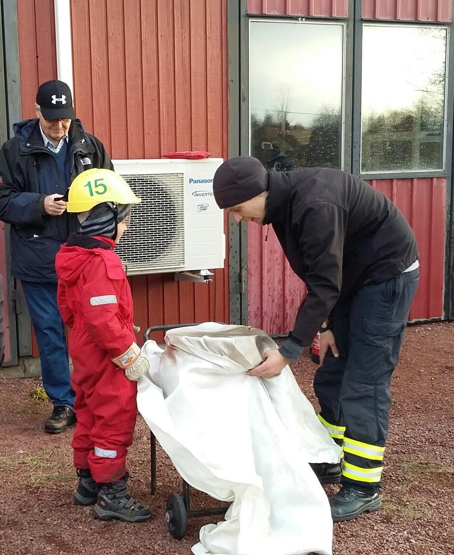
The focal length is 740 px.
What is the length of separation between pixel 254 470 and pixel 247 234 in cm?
362

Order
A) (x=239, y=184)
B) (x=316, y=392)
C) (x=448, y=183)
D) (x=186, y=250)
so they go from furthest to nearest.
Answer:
(x=448, y=183) > (x=186, y=250) > (x=316, y=392) > (x=239, y=184)

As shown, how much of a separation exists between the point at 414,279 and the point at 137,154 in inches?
119

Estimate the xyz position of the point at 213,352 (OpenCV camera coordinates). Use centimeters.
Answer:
(-6, 33, 329)

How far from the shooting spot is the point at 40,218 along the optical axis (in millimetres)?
4598

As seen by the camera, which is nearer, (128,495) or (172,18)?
(128,495)

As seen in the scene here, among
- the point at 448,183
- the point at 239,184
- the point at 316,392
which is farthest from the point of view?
the point at 448,183

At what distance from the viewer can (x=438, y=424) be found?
4965 mm

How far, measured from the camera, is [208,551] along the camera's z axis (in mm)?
3127

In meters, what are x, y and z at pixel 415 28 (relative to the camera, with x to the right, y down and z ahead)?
(1.77, -2.33, 6.94)

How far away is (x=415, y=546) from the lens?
10.9 feet

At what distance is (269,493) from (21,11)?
13.3 feet

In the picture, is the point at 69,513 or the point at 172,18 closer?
the point at 69,513

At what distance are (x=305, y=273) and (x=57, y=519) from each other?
5.50ft

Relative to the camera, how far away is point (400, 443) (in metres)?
4.58

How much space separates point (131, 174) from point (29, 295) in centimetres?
123

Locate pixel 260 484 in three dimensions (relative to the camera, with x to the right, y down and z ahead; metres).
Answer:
(0.14, 0.83, 2.97)

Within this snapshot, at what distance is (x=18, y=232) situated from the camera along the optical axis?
4785 mm

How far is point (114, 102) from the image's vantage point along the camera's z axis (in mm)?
5824

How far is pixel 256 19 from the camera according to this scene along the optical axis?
6.25 metres

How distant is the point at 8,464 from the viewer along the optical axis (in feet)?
14.0

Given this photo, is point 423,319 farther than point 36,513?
Yes

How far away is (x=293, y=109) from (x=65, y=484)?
395cm
